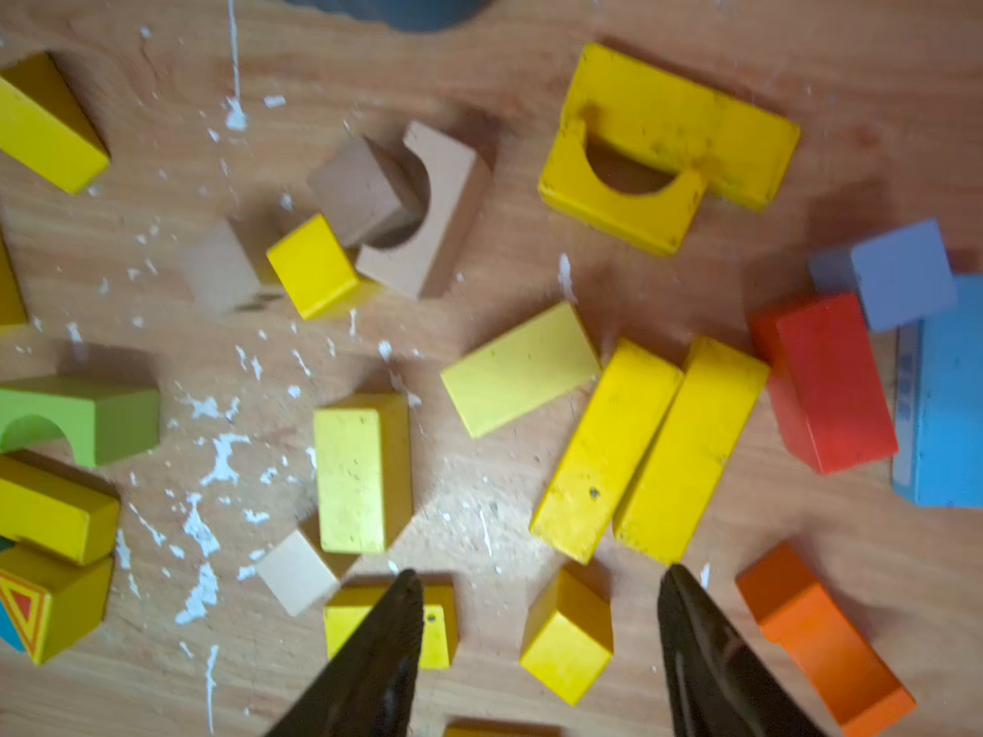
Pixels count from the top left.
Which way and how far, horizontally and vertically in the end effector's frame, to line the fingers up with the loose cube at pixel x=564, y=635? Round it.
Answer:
The alignment correction needed for the loose cube at pixel x=564, y=635 in the gripper's frame is 0.01 m to the right and 0.09 m down.
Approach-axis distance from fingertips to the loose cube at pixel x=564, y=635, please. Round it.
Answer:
For the fingertips to be even with the loose cube at pixel x=564, y=635, the arm must advance 0.05 m.
